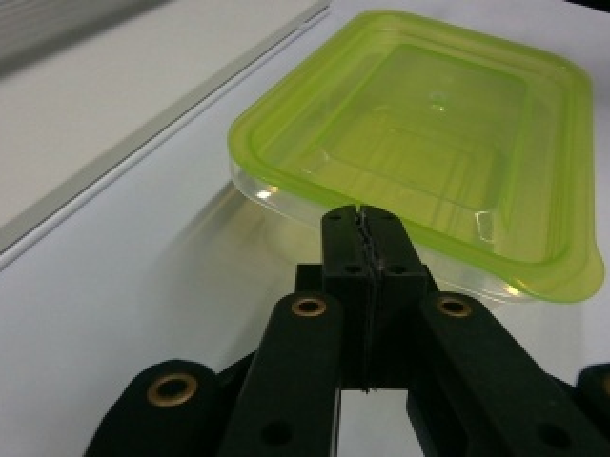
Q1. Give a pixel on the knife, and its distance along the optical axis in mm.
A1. I don't see the knife anywhere in the frame.

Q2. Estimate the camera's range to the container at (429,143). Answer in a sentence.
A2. The distance from the camera to the container at (429,143) is 211 millimeters.

